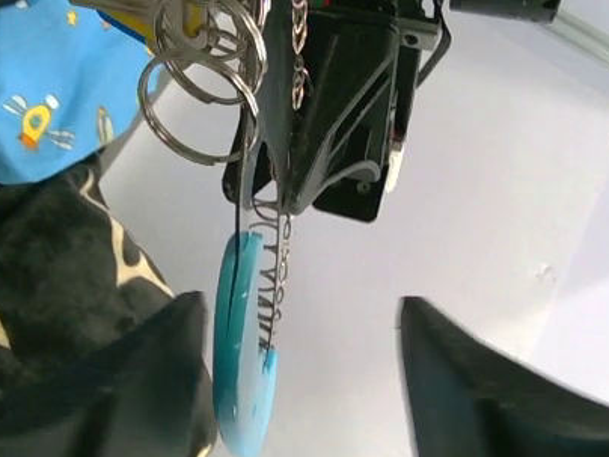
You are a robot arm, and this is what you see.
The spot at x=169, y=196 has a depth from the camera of 760 millimetres.
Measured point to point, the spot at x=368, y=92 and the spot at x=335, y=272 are 550 millimetres apart.
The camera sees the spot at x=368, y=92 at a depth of 232 millimetres.
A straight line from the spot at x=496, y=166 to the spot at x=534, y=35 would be 237 millimetres long.
